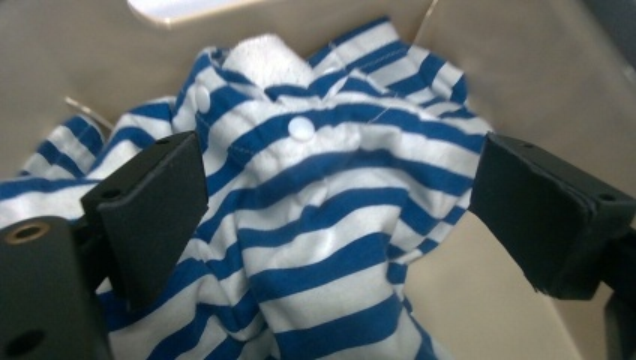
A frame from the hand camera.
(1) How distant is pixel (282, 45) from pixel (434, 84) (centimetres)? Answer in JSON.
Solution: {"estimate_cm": 7.4}
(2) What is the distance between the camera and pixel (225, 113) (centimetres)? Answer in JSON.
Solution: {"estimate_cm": 11.7}
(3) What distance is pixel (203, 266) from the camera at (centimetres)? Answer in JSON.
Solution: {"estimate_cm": 11.1}
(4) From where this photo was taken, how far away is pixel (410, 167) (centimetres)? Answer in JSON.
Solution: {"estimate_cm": 11.6}
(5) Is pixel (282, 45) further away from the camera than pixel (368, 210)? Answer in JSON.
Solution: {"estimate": true}
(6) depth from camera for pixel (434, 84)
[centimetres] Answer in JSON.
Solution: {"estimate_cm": 15.6}
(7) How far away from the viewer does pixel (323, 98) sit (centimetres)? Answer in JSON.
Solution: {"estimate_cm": 12.2}
